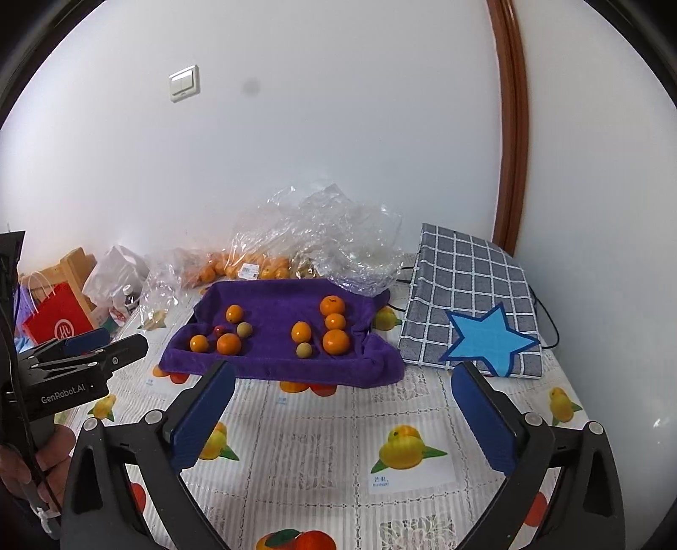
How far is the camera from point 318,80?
0.445 m

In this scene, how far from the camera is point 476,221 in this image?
0.626 metres

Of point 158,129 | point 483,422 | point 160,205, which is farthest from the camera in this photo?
point 160,205

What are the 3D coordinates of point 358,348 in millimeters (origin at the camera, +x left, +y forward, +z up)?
(-22, 386, -91)

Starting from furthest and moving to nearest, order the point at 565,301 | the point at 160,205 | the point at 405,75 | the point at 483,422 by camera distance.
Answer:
the point at 160,205 > the point at 405,75 > the point at 565,301 > the point at 483,422

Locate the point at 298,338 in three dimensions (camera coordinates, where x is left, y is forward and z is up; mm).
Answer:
(70, 397, -78)

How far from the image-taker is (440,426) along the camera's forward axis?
277mm

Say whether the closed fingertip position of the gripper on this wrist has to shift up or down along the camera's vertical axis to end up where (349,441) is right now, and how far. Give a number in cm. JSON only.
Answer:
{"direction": "down", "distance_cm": 14.7}

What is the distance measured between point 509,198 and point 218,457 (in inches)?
30.95

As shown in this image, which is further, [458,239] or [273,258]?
[273,258]

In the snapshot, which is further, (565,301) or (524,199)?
(524,199)

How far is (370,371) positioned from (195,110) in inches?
27.56

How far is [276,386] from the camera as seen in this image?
34.8 cm

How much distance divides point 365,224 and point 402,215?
0.181 metres

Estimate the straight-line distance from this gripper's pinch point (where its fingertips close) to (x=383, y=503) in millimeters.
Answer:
207

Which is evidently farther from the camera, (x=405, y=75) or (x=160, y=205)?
(x=160, y=205)

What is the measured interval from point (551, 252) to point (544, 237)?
0.136ft

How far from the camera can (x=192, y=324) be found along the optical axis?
416mm

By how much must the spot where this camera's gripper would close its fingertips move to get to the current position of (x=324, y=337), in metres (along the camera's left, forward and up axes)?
(0.030, 0.258, -0.038)

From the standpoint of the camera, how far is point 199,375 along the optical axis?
0.363 metres

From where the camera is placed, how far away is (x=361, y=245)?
0.508 meters

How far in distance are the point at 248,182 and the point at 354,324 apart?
1.431 ft

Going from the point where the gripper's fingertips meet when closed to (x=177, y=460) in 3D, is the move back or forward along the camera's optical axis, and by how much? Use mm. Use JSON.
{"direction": "back", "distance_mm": 75}

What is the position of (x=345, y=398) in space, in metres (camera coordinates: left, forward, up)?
(-0.002, 0.329, -0.148)

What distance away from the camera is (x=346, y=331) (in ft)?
1.398

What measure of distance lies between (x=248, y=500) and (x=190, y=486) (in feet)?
0.265

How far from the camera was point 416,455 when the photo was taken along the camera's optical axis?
0.812 ft
